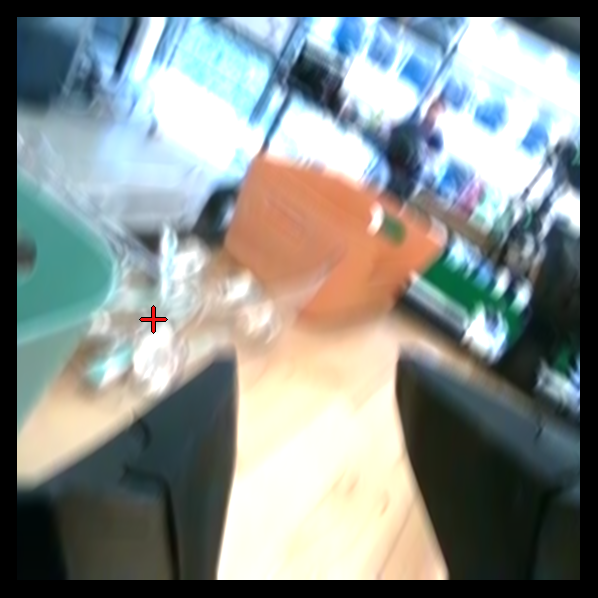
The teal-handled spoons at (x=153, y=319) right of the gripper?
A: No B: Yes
A
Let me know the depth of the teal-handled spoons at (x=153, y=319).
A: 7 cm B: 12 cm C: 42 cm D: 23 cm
C
